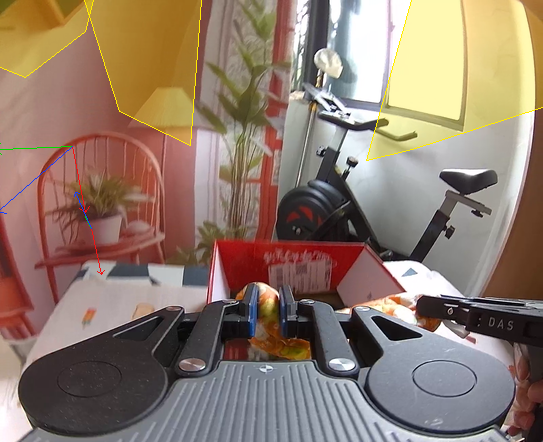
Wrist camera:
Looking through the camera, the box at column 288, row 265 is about 0.45 m away.
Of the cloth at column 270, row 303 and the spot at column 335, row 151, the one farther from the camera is the spot at column 335, row 151.
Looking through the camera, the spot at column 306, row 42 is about 1.18 m away.
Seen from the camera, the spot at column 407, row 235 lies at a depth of 1.05 m.
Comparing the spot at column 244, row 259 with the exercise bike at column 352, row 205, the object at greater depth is the exercise bike at column 352, row 205.
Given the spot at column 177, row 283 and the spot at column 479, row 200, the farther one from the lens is the spot at column 479, row 200.
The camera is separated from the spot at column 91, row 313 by 0.35 m.
